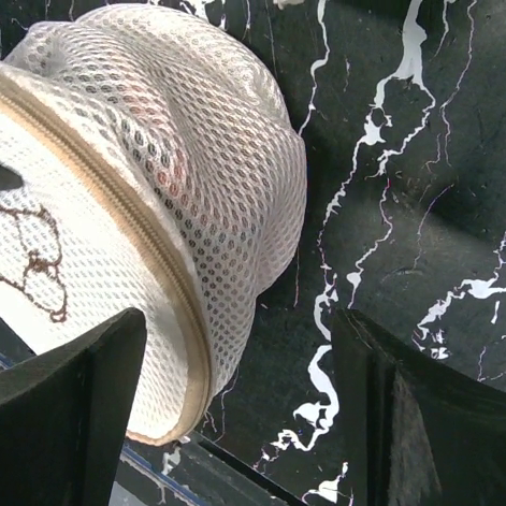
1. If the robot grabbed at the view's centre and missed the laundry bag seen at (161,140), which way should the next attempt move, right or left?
left
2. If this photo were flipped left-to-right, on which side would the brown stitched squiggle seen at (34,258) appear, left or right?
right
